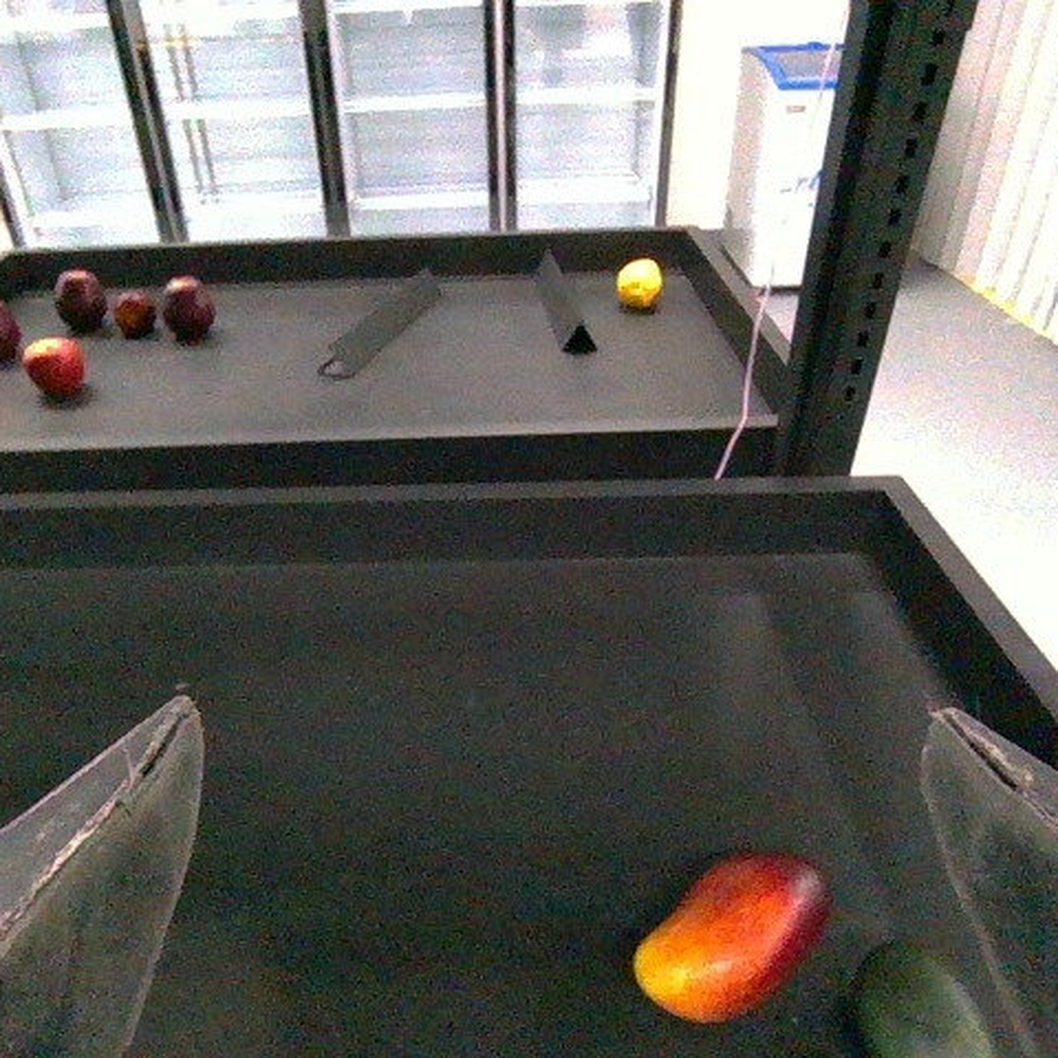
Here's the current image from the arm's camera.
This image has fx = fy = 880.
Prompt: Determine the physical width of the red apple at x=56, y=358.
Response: 7.1 centimetres

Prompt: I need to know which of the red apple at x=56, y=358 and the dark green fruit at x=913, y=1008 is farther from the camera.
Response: The red apple

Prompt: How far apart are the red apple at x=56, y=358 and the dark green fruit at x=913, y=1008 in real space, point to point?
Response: 112.0 centimetres

